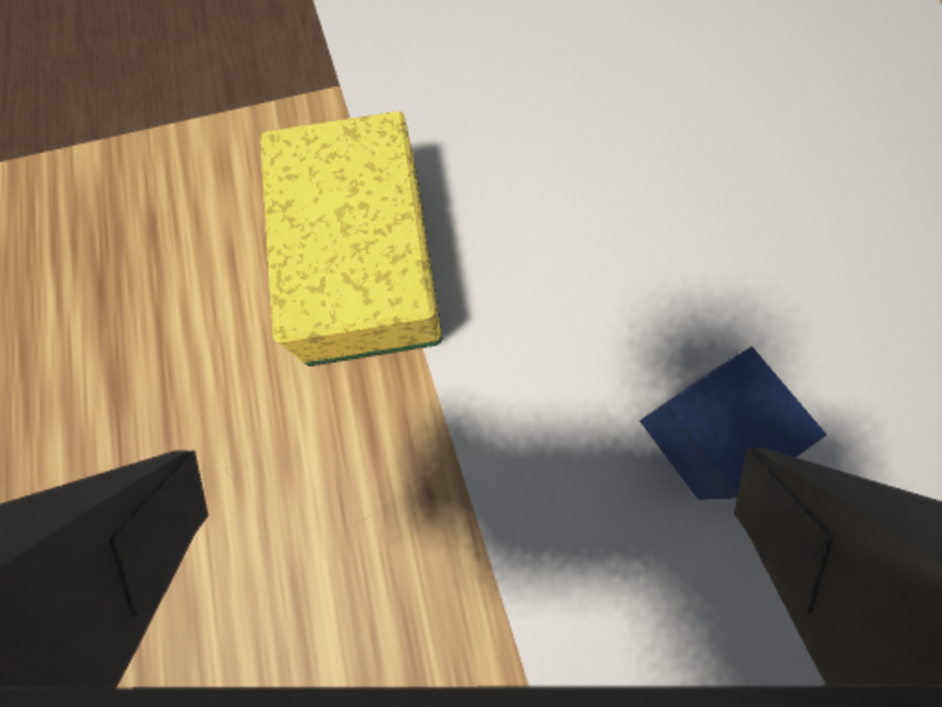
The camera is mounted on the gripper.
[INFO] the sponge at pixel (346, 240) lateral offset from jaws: Left by 1.9 inches
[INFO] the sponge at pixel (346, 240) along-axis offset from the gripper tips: 4.8 inches
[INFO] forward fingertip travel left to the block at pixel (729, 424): 2.9 inches
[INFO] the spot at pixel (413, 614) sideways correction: Left by 0.9 inches
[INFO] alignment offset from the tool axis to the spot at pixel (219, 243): Left by 4.7 inches, up by 0.8 inches
